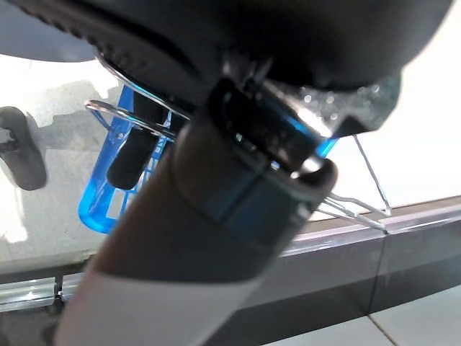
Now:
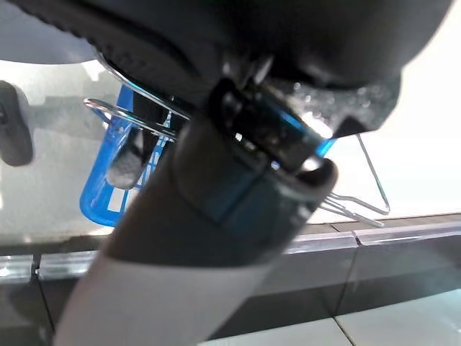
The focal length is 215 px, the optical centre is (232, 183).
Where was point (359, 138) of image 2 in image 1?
hidden
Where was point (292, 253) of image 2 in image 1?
[316, 250]
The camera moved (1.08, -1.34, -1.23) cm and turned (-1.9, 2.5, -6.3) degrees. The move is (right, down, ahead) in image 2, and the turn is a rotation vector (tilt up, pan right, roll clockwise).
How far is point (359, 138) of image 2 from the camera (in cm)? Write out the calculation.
Match in image 1: hidden, so can't triangulate
Depth by eye ~ 65.6 cm
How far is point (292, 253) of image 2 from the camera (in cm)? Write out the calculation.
Match in image 1: (316, 250)
Lens distortion: small
Corrected for the turn = (316, 250) rotated by (1.9, -2.5, 6.3) degrees = (297, 249)
Disparity in x = 297 - 292 = 5 px, too small to triangulate
Depth by eye ~ 57.2 cm
